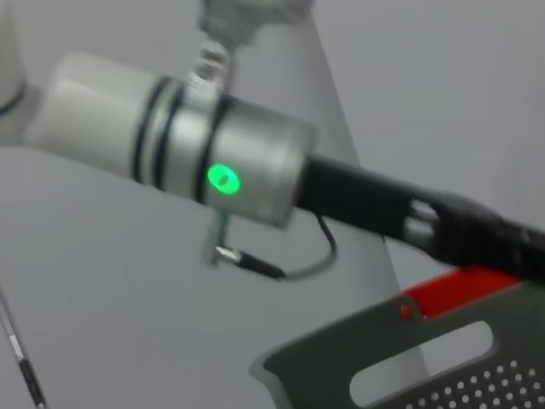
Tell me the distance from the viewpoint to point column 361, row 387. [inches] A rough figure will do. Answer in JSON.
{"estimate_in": 36}
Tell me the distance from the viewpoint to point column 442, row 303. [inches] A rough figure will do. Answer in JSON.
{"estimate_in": 26}
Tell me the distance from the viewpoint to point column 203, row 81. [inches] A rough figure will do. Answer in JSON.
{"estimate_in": 20}
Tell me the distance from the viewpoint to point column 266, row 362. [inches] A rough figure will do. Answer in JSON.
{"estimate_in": 23}
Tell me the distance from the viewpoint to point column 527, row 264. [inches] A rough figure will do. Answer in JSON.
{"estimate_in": 21}
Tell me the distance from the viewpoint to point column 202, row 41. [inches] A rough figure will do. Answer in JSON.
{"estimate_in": 34}
